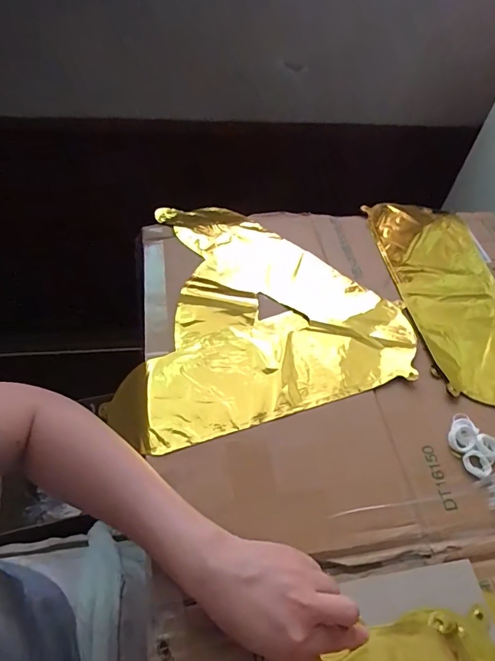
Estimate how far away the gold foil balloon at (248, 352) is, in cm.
54.8
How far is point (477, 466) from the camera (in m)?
0.42
